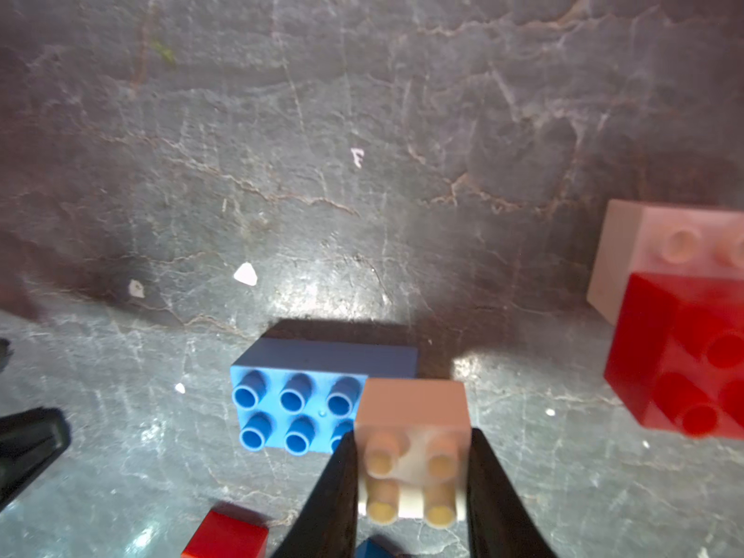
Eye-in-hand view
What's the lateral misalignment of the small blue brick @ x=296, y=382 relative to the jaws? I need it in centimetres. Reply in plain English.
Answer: It's 3.7 centimeters to the left.
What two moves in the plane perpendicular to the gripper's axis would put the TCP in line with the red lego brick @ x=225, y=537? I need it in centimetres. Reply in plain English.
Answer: To center the red lego brick @ x=225, y=537 on the tool axis, the gripper moves 8.7 centimeters to the left and 8.5 centimeters down.
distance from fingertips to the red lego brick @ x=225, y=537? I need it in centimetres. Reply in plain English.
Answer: The fingertips are 12.3 centimeters from the red lego brick @ x=225, y=537.
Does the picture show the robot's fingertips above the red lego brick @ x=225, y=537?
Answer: Yes.
